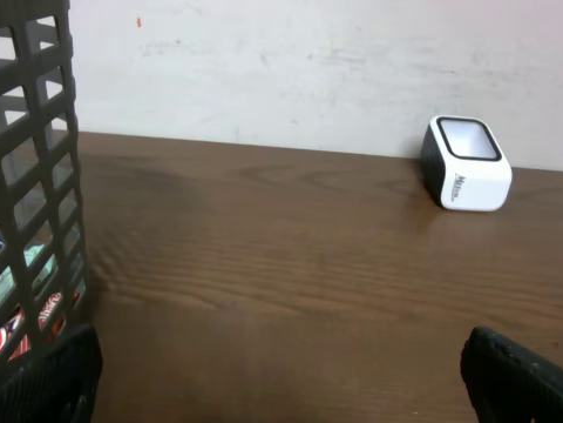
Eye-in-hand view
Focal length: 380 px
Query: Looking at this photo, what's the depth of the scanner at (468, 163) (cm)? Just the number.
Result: 45.3
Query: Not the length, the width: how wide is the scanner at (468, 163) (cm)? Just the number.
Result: 11.5
